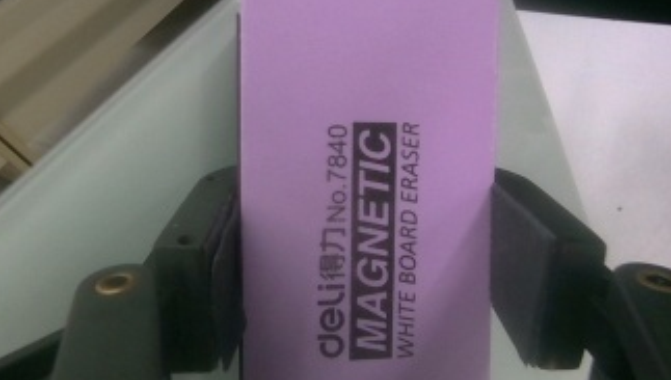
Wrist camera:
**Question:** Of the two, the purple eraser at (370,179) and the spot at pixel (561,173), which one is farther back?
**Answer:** the spot at pixel (561,173)

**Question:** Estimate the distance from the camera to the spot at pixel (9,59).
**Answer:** around 43.6 inches

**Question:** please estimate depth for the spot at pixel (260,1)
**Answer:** around 3.1 inches

